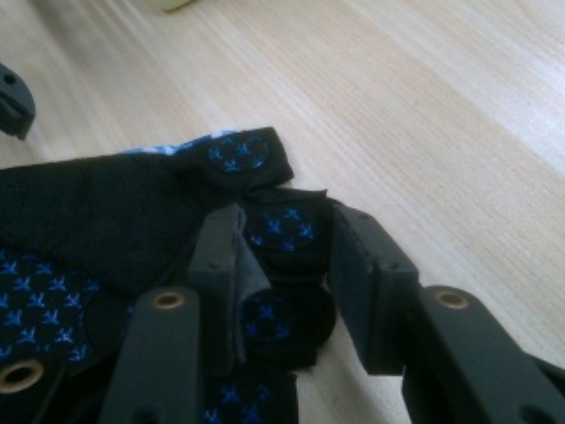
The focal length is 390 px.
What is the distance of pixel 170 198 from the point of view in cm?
10.9

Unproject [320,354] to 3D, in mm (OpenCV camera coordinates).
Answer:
(10, 38, 105)

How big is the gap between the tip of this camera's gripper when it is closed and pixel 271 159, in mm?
23

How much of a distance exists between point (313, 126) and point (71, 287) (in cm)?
9.2

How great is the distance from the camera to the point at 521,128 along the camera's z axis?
138 millimetres

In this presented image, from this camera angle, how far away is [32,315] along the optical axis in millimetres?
95

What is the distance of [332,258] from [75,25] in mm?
147

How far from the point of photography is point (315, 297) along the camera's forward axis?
0.105 m

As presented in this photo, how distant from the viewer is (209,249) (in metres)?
0.073

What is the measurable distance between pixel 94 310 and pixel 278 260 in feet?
0.166

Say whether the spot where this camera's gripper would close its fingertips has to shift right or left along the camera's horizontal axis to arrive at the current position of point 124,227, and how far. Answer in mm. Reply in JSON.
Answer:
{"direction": "left", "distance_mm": 43}

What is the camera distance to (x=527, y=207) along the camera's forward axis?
12.5 cm

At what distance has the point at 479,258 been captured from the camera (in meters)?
0.118

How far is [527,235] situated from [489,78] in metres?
0.062

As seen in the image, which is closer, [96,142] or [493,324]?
[493,324]

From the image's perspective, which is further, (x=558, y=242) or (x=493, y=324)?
(x=558, y=242)

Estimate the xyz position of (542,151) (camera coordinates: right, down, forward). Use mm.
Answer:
(86, -20, 134)

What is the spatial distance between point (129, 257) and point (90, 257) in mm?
11

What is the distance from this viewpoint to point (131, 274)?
10.0 centimetres

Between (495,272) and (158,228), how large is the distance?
97 millimetres

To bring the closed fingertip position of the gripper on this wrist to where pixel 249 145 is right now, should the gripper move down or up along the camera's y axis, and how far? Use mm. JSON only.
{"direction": "up", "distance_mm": 27}

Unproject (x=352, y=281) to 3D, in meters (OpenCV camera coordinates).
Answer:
(0.014, 0.014, 0.078)

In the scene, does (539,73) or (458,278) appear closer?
(458,278)

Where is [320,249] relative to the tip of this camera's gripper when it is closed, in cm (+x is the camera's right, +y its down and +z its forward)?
(1.1, 0.4, -0.3)

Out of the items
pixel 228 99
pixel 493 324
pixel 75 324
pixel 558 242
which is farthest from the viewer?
pixel 228 99

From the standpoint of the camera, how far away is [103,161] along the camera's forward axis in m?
0.113

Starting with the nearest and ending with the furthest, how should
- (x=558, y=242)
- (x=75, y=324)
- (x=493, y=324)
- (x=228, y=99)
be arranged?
(x=493, y=324)
(x=75, y=324)
(x=558, y=242)
(x=228, y=99)
